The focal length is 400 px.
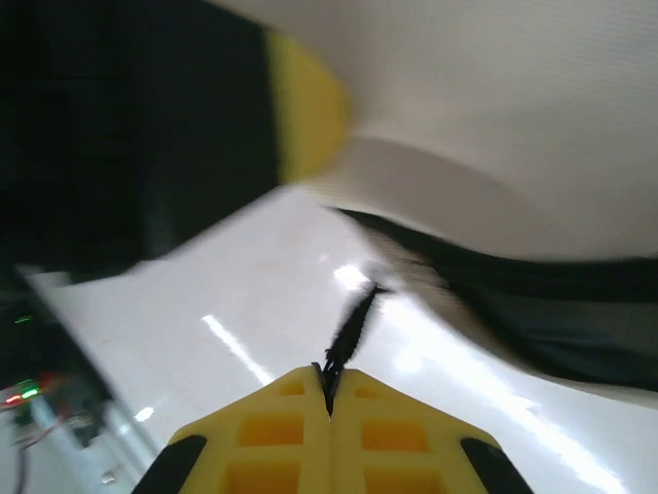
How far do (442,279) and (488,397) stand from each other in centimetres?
4.6

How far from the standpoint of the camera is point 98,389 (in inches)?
11.71

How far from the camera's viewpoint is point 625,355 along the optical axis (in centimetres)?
11.7

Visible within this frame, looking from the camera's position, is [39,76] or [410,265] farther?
[410,265]

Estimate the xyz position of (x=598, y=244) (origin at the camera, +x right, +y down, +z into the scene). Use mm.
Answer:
(78, 0, 114)

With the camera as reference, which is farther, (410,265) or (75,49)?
(410,265)

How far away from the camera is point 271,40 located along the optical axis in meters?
0.094

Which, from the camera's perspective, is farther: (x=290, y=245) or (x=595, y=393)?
(x=290, y=245)

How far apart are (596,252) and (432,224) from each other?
49mm

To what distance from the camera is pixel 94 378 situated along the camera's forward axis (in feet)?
0.982

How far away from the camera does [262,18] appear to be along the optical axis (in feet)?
0.520

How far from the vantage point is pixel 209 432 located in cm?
6.4

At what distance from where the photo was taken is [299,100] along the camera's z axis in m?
0.105

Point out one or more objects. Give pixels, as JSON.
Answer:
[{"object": "thin black strand", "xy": [352, 323]}]

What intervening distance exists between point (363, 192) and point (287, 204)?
40mm

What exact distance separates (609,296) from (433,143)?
6.9 centimetres

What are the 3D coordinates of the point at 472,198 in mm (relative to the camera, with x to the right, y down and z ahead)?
(47, -15, 130)

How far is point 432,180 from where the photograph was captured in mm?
136
